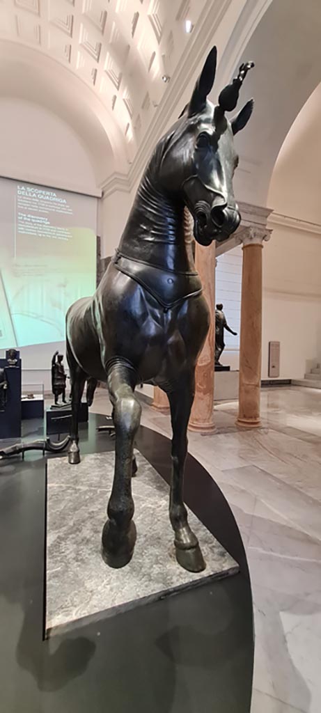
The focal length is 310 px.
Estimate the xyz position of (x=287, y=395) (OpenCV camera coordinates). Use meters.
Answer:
(3.67, 1.13, 9.07)

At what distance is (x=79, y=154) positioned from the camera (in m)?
9.30

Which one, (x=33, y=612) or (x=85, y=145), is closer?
(x=33, y=612)

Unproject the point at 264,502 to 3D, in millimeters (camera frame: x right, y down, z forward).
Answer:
(826, 1154, 2492)

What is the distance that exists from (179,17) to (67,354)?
6823 millimetres

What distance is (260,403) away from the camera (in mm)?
7602

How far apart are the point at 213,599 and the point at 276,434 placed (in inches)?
149

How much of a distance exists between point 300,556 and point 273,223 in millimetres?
12787

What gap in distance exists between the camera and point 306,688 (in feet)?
3.58

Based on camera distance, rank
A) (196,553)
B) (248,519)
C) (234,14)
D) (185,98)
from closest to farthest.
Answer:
(196,553) → (248,519) → (234,14) → (185,98)

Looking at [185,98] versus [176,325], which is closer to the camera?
[176,325]

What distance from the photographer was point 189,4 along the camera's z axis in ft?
17.4

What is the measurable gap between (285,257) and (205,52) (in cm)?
867

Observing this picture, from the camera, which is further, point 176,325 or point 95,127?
point 95,127

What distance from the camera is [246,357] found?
5.23m

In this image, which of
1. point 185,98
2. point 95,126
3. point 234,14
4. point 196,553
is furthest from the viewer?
point 95,126

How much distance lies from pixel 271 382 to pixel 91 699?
11.8m

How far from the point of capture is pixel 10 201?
27.7 ft

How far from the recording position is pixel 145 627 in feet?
3.50

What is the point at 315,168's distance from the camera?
11859mm

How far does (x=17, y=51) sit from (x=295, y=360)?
42.1 ft

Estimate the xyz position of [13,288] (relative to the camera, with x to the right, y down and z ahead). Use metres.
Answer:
(-3.95, -1.83, 8.47)

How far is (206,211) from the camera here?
1.01 meters
